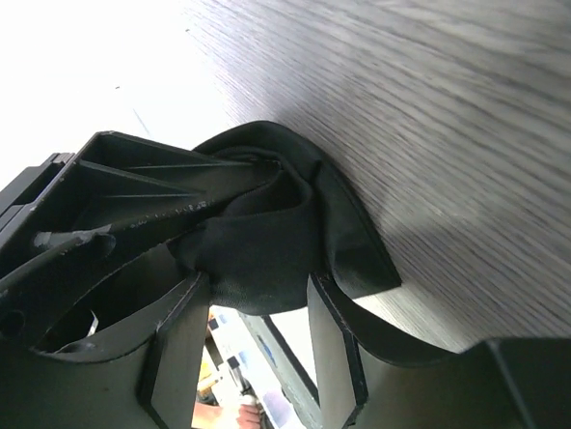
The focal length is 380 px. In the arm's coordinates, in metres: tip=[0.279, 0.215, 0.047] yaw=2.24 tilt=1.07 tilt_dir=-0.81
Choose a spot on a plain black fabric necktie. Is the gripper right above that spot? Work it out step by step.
Plain black fabric necktie: pixel (262, 242)
Going straight down, the gripper lands at: (332, 241)
Error right in the image ≈ -0.004 m
Error up in the image ≈ 0.016 m
Image right, in the arm's axes = (cos(yaw), sin(yaw)) = (cos(2.24), sin(2.24)) = (-0.620, 0.784)
Image up, in the arm's axes = (-sin(yaw), cos(yaw)) = (-0.784, -0.620)
Move = error right × image right + error up × image up = -0.004 × (-0.620, 0.784) + 0.016 × (-0.784, -0.620) = (-0.010, -0.013) m
Goal = tip + move = (0.279, 0.215) + (-0.010, -0.013) = (0.269, 0.202) m
Distance to move = √((-0.010)² + (-0.013)²) = 0.016 m
Lined up (within 0.02 m)? 0.016 < 0.02, so yes
